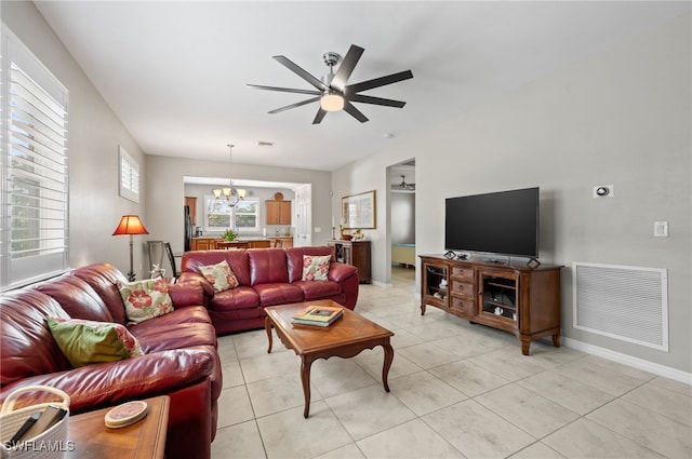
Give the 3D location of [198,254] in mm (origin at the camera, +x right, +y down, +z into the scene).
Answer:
(-1884, 317, 3844)

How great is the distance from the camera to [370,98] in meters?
2.83

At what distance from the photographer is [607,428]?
1.78 metres

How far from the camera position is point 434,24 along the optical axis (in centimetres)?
229

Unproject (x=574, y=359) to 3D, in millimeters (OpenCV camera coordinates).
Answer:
(2054, 1165, 2705)

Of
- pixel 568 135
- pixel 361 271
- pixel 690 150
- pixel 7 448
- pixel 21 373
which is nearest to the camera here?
pixel 7 448

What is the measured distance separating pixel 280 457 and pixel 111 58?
3484 mm

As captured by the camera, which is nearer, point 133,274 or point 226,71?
point 226,71

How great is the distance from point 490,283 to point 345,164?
15.6 ft

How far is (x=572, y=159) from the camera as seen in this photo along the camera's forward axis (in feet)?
9.55

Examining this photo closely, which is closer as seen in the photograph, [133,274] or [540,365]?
[540,365]

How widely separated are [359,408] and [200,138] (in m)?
4.87

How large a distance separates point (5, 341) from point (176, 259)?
231 inches

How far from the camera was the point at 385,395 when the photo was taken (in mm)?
2121

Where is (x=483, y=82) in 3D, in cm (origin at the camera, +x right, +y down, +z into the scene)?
(147, -157, 321)

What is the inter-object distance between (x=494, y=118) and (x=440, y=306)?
7.82 ft

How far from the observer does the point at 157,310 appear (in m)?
2.60

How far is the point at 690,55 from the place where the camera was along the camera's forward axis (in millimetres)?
2223

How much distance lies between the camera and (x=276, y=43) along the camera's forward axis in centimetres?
252

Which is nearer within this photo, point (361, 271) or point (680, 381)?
point (680, 381)

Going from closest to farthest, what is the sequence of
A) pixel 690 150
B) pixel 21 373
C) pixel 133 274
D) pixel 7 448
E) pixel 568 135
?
pixel 7 448 → pixel 21 373 → pixel 690 150 → pixel 568 135 → pixel 133 274

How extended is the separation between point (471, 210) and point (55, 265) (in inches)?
156

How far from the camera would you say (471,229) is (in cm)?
358
